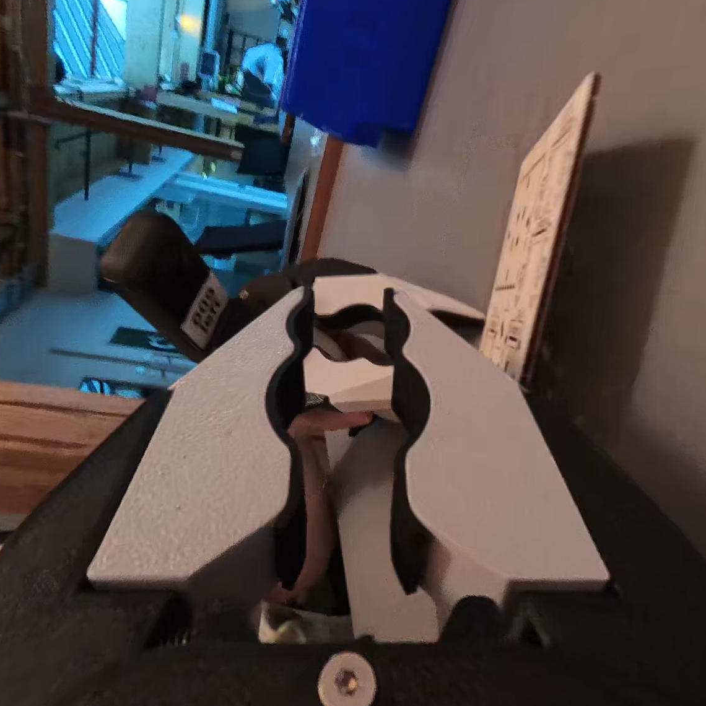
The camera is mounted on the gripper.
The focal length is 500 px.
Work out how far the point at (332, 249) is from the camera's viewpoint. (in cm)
67 cm
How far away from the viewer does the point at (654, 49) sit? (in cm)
16 cm
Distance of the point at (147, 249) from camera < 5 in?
Nope
